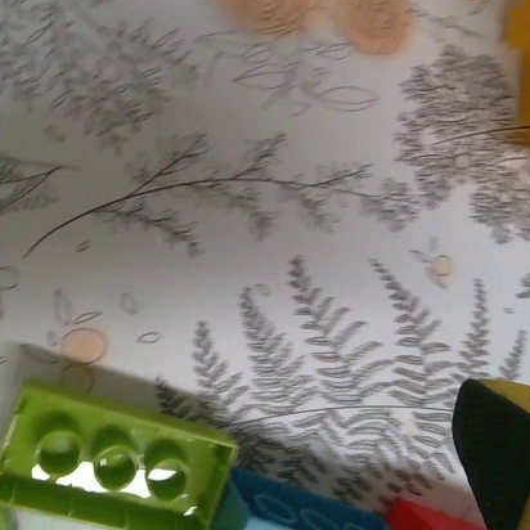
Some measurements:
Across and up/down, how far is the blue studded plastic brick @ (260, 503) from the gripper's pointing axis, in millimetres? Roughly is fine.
15 millimetres right and 63 millimetres down
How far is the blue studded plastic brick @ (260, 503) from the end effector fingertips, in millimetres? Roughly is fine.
~69 millimetres
